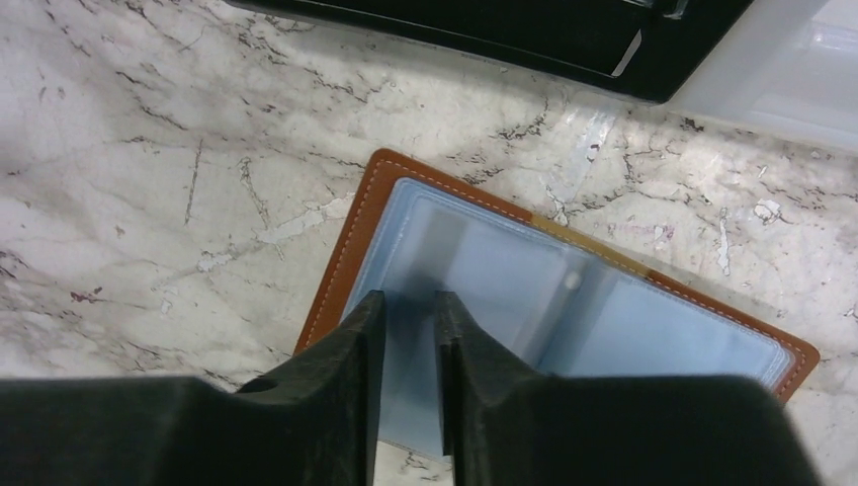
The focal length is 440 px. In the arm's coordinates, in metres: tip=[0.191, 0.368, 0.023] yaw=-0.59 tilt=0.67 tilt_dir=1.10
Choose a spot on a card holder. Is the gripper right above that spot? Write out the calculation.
Card holder: at (594, 318)
Where the gripper would land: (415, 292)
Gap right in the image: about 0.063 m
Gap up in the image: about -0.008 m
Image right, in the arm's axes = (cos(yaw), sin(yaw)) = (cos(-0.59), sin(-0.59)) = (0.831, -0.556)
Image up, in the arm's axes = (-sin(yaw), cos(yaw)) = (0.556, 0.831)
Move = gap right * image right + gap up * image up = 0.063 * (0.831, -0.556) + (-0.008) * (0.556, 0.831) = (0.048, -0.042) m
Target = tip + move = (0.191, 0.368) + (0.048, -0.042) = (0.239, 0.326) m
Length of the move = sqrt(0.048^2 + (-0.042)^2) = 0.064 m
Lined up (within 0.02 m)? 0.064 >= 0.02, so no
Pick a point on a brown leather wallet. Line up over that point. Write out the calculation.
Brown leather wallet: at (392, 166)
Where the gripper would land: (415, 292)
Gap right in the image: about -0.007 m
Gap up in the image: about 0.045 m
Image right, in the arm's axes = (cos(yaw), sin(yaw)) = (cos(-0.59), sin(-0.59)) = (0.831, -0.556)
Image up, in the arm's axes = (-sin(yaw), cos(yaw)) = (0.556, 0.831)
Move = gap right * image right + gap up * image up = -0.007 * (0.831, -0.556) + 0.045 * (0.556, 0.831) = (0.019, 0.041) m
Target = tip + move = (0.191, 0.368) + (0.019, 0.041) = (0.210, 0.409) m
Length of the move = sqrt(0.019^2 + 0.041^2) = 0.045 m
Lined up to begin with (within 0.02 m)? 0.045 >= 0.02, so no
